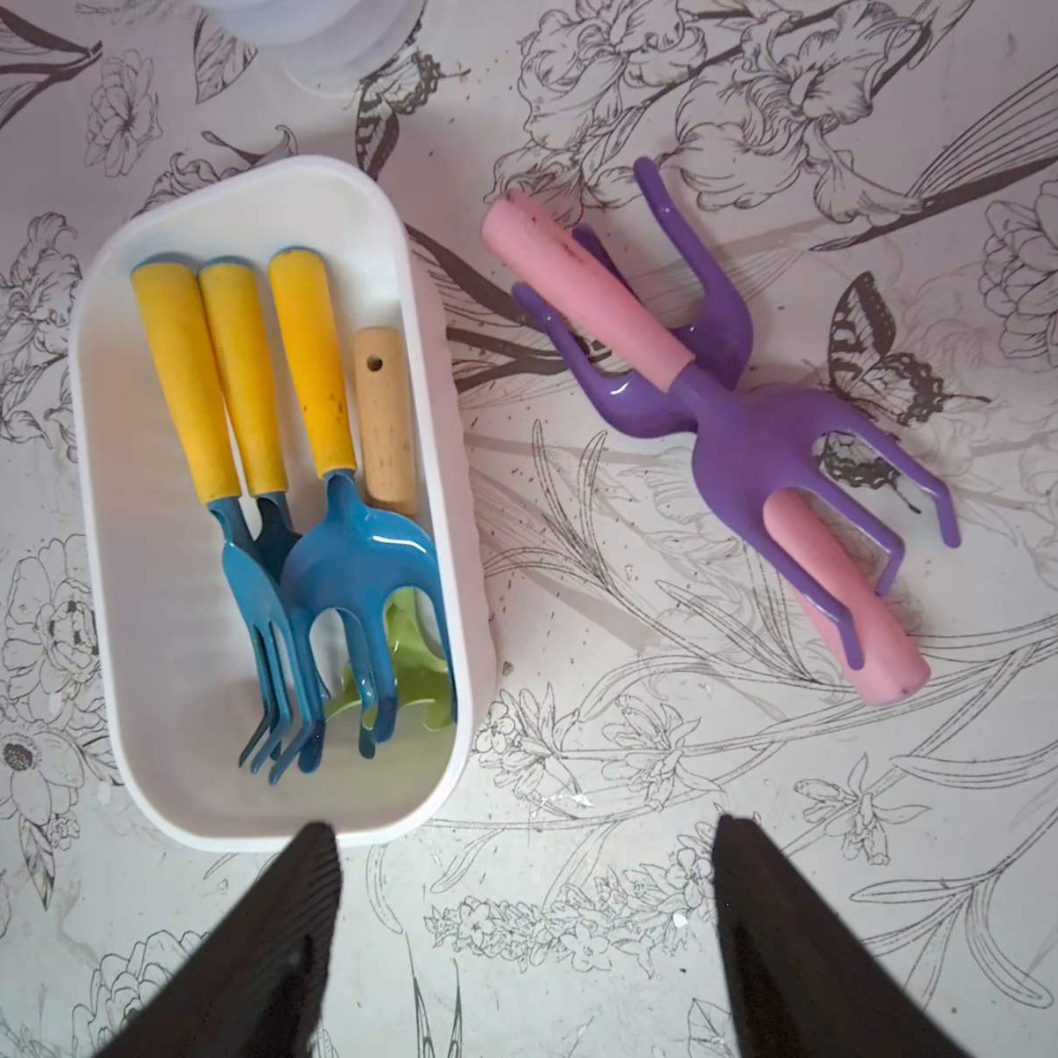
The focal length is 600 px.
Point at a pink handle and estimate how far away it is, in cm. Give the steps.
Location: (526, 240)
Edge pixels: (491, 207), (676, 376)
Apparent size = sqrt((676 - 491)**2 + (376 - 207)**2) = 251 px
True size ~ 9.7 cm
Distance = focal length * true size / apparent size = 600 * 9.7 / 251 = 23.2 cm
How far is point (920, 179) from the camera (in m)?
0.230
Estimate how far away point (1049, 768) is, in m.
0.217
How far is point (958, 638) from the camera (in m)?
0.225
